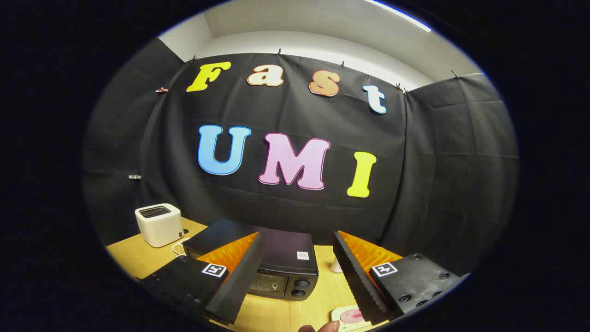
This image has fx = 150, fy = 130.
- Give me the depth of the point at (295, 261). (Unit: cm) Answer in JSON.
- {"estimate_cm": 30}
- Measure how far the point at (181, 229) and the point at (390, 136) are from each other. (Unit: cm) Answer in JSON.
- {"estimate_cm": 136}
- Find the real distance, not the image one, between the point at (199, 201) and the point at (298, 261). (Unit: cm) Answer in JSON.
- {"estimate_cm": 75}
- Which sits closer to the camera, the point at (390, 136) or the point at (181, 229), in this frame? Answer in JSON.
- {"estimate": "point at (181, 229)"}
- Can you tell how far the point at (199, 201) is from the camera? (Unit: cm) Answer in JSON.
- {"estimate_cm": 75}
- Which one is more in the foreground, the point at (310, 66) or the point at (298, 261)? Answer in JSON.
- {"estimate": "point at (298, 261)"}
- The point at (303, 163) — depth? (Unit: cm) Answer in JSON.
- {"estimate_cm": 81}
